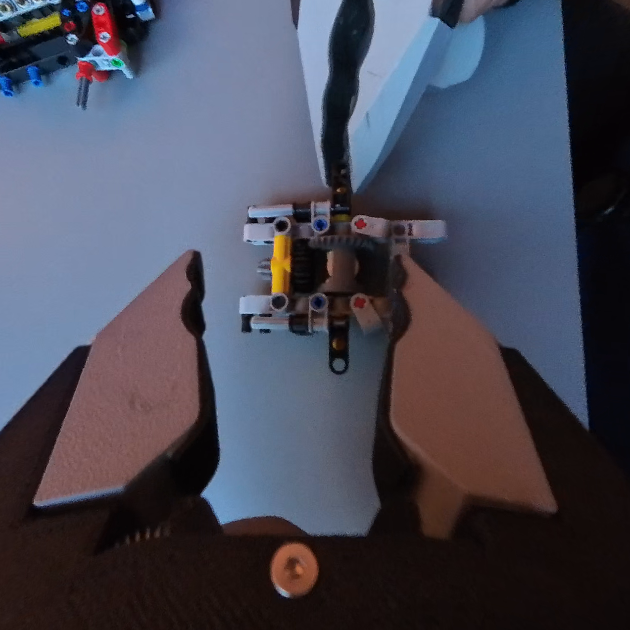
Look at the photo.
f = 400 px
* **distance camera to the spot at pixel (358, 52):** 15.6 centimetres.
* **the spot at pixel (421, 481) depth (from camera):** 6.9 centimetres.
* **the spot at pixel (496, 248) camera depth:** 18.6 centimetres.
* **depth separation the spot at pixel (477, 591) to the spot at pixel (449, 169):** 14.0 centimetres.
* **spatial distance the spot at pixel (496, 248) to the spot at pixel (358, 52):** 10.5 centimetres.
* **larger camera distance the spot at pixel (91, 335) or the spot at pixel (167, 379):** The spot at pixel (91, 335).
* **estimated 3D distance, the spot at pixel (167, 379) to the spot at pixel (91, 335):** 12.5 centimetres.
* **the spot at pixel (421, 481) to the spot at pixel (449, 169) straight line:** 16.3 centimetres.
